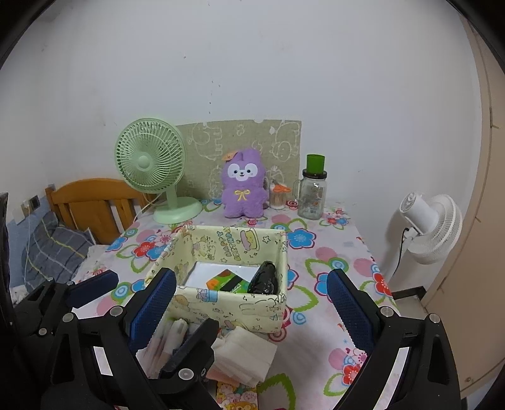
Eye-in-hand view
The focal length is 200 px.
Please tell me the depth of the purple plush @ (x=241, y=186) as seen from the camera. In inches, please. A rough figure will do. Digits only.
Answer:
22
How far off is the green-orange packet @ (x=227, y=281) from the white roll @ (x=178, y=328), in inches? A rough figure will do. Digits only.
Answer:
5
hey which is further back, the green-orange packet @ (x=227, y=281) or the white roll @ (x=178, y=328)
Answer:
green-orange packet
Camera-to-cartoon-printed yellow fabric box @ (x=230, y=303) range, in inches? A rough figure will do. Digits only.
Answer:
9
